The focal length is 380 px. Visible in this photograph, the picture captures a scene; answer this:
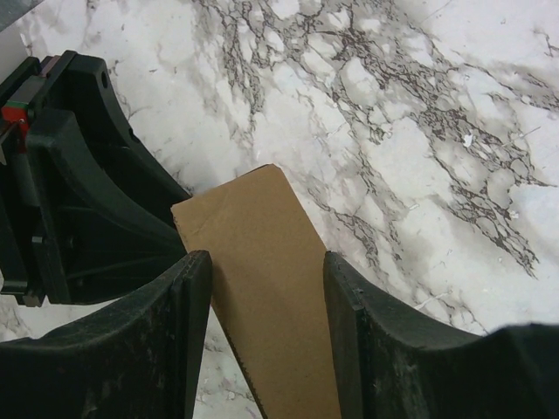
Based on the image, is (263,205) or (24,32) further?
(24,32)

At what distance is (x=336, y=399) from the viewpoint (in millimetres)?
135

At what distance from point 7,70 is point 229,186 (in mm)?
97

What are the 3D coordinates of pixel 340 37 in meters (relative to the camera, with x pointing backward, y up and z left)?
(-0.282, 0.128, -0.045)

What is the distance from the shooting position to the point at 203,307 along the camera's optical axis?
0.13 meters

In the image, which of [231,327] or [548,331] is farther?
[231,327]

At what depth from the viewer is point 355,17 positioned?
0.929 ft

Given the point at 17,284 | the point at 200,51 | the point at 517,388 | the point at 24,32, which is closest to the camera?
the point at 517,388

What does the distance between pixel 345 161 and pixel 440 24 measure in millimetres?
124

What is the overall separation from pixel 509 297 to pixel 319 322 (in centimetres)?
14.3

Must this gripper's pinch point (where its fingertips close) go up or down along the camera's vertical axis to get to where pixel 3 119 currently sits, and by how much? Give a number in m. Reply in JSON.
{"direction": "up", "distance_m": 0.053}

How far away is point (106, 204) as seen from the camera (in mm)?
157

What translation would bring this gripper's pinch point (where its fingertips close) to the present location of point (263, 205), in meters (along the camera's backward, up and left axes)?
(-0.011, 0.021, 0.002)

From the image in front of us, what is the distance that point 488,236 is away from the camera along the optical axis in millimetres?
231

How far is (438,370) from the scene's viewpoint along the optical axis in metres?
0.04

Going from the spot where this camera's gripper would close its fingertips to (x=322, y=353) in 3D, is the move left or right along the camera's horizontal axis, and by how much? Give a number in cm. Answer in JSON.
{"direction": "right", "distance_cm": 2.1}

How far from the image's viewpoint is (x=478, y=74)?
10.09 inches

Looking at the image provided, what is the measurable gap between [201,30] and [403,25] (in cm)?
15.7

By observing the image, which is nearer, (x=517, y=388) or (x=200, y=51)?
(x=517, y=388)

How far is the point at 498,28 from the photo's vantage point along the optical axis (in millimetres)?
262

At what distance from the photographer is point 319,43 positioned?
0.929ft

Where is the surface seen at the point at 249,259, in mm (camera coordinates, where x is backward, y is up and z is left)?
(-152, -20, 12)

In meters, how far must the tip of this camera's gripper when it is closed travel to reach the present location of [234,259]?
0.01

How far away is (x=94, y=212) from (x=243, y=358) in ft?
0.29

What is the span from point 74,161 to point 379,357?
0.13 metres

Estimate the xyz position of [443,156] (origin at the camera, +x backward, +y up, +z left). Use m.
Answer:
(-0.247, 0.035, -0.107)

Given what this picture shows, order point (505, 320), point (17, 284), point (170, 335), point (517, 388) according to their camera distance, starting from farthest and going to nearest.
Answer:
1. point (505, 320)
2. point (17, 284)
3. point (170, 335)
4. point (517, 388)
